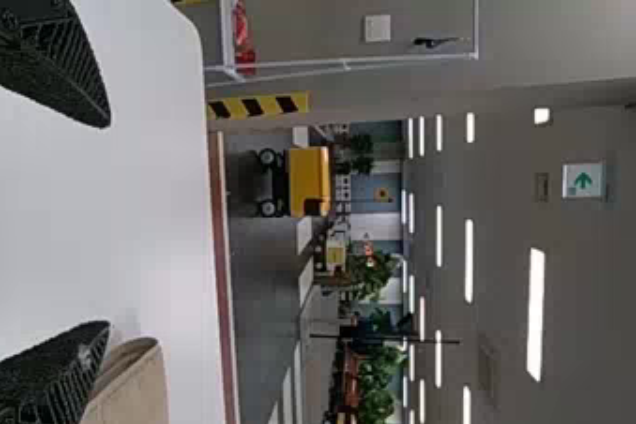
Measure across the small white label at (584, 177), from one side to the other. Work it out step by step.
Actual size ~ 23.0 cm
Opposite edges: (584, 164), (584, 197)
Size in the image = 197 - 164 = 33 px
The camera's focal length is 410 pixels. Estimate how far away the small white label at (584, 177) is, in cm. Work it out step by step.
Depth = focal length * actual size / size in the image = 410 * 23.0 / 33 = 285.8 cm
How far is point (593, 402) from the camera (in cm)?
306.9
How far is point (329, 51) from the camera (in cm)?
212.0
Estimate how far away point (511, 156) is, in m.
4.530
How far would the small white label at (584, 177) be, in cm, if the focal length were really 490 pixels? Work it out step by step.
Depth = focal length * actual size / size in the image = 490 * 23.0 / 33 = 341.5 cm
